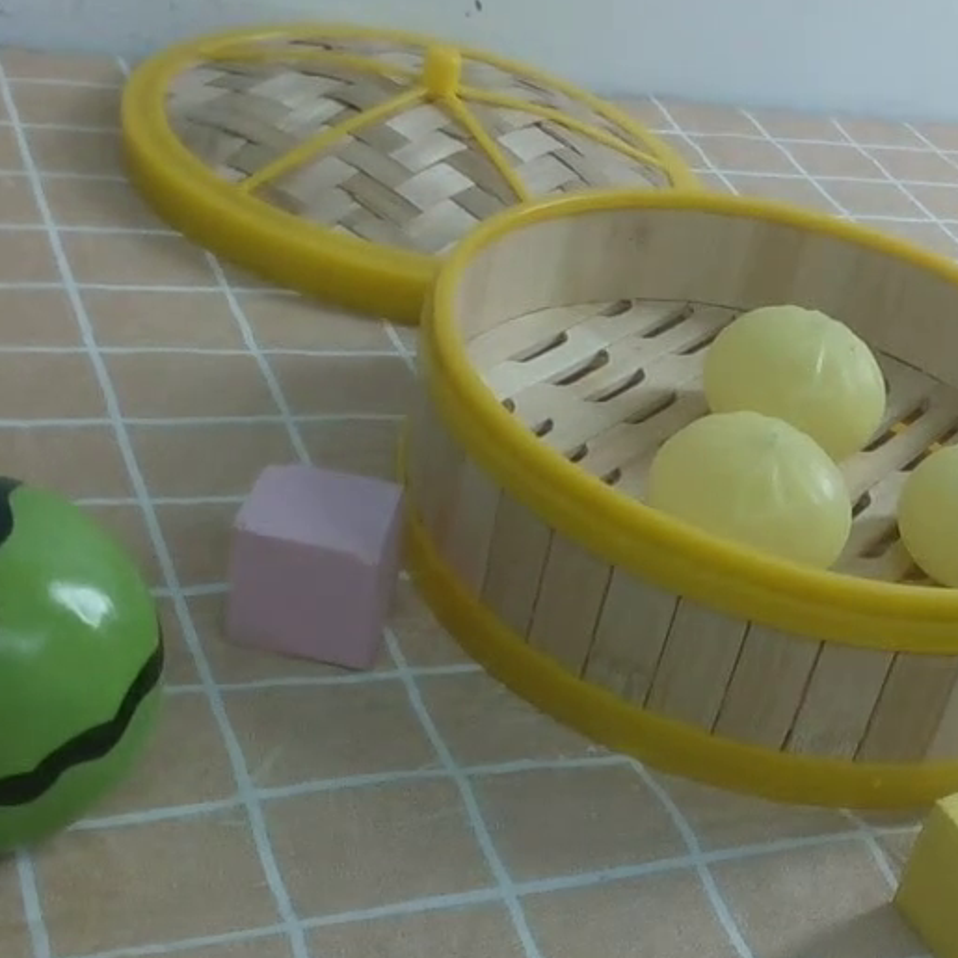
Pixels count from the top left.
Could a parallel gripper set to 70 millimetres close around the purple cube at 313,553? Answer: Yes.
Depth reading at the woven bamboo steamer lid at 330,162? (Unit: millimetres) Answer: 587 millimetres.
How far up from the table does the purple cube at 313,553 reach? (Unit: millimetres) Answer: 36 millimetres.
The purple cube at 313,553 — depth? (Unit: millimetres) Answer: 405 millimetres.
